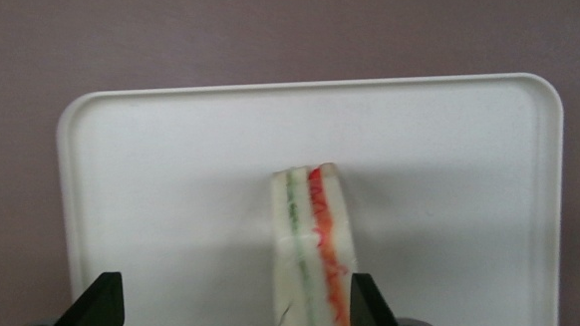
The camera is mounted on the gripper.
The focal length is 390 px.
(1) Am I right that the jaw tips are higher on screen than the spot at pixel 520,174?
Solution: No.
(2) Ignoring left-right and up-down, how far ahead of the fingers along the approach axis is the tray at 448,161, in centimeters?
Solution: Approximately 14.1cm.
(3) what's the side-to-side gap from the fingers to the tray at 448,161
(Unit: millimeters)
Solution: 153mm to the right.
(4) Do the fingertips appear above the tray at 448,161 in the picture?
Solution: No.
